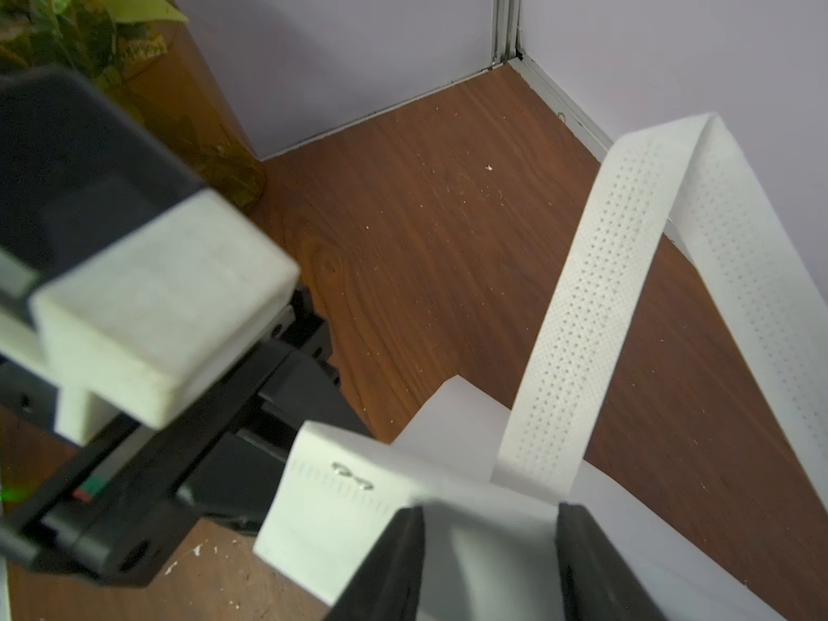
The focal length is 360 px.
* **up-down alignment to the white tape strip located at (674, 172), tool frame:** Up by 8 centimeters.
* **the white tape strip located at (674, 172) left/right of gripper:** Right.
